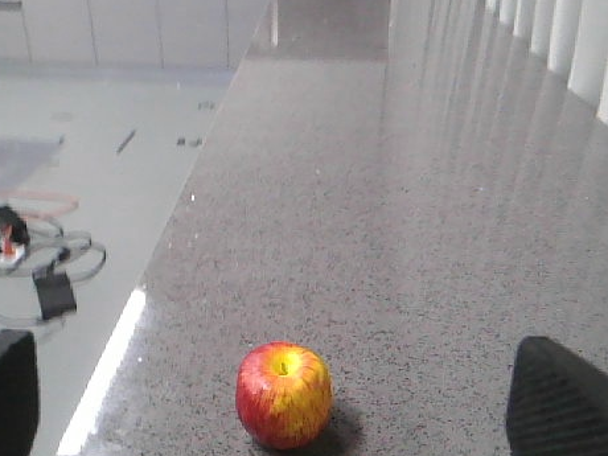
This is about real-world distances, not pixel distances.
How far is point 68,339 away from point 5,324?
212 millimetres

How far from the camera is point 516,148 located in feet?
3.30

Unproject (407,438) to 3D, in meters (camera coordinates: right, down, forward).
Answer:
(0.078, 0.159, 0.501)

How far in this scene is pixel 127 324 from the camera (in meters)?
0.61

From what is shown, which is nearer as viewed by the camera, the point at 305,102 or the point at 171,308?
the point at 171,308

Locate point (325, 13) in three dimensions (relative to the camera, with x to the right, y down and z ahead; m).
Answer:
(0.060, -0.603, 1.833)

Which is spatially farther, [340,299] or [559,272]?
[559,272]

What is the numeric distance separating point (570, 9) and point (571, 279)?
80.7 centimetres

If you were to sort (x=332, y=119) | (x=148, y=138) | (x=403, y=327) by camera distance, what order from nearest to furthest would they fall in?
(x=403, y=327), (x=332, y=119), (x=148, y=138)

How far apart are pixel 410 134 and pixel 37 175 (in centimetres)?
221.4

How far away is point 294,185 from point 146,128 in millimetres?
2598

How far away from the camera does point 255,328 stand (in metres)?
0.61

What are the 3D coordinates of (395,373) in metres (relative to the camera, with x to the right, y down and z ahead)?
(0.078, 0.124, 0.563)

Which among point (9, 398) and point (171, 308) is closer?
point (9, 398)

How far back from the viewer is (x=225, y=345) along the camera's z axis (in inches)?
23.16

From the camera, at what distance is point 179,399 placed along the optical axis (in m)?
0.53

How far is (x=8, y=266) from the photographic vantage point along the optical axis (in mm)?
2167

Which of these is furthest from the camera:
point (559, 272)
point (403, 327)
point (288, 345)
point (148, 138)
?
point (148, 138)

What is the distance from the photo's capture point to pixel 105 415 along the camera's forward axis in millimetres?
513

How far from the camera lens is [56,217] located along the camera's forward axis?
2494mm

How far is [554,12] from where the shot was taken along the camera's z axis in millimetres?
1360

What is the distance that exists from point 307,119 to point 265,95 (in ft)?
0.47

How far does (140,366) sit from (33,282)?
5.623 ft
